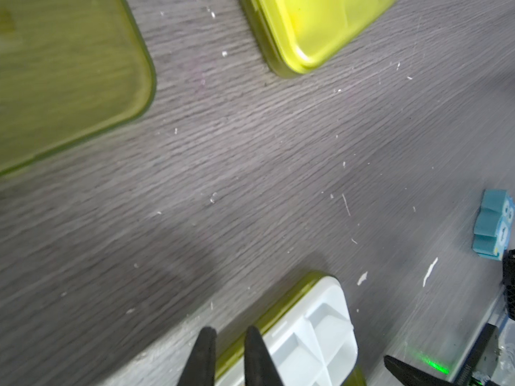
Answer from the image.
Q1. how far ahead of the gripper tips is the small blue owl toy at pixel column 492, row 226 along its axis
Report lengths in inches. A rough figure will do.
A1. 7 in more.

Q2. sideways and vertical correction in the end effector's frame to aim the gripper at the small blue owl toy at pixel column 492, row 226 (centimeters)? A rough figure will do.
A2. The gripper should go 30 cm right and 5 cm down.

